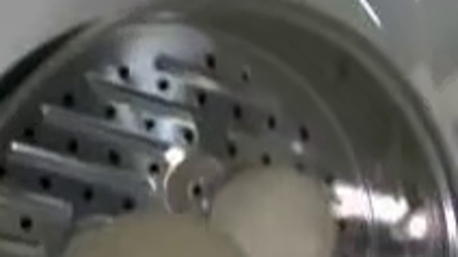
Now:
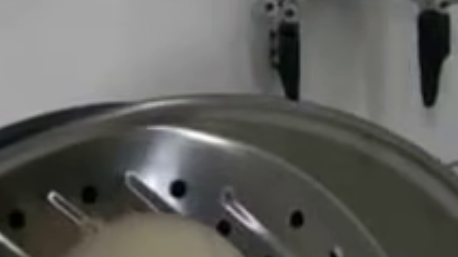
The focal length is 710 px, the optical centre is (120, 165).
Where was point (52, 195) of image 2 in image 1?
[46, 108]
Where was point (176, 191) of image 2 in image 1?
[122, 73]
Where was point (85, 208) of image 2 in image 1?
[69, 110]
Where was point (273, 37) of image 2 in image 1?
out of view
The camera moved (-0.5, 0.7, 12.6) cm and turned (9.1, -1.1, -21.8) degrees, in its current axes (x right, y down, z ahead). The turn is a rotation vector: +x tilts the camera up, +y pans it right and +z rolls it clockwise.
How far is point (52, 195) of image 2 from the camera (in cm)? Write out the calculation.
Same point in image 1: (46, 108)
Lens distortion: small
With the camera's turn undone = (46, 108) rotated by (-9.1, 1.1, 21.8) degrees = (65, 198)
Parallax in x = 65 - 52 = 13 px
Pixels from centre = 65 - 120 = -55 px
Depth = (focal length * move right - pixels from centre * move ahead) / parallax = (710 * (-0.5) - (-55) * 12.6) / 13 = (-355 - (-693)) / 13 = 338 / 13 = 26.0 cm
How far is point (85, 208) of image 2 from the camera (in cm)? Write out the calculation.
Same point in image 1: (69, 110)
Lens distortion: small
With the camera's turn undone = (69, 110) rotated by (-9.1, 1.1, 21.8) degrees = (85, 208)
Parallax in x = 85 - 85 = 0 px, too small to triangulate
Estimated depth ≈ 26.0 cm
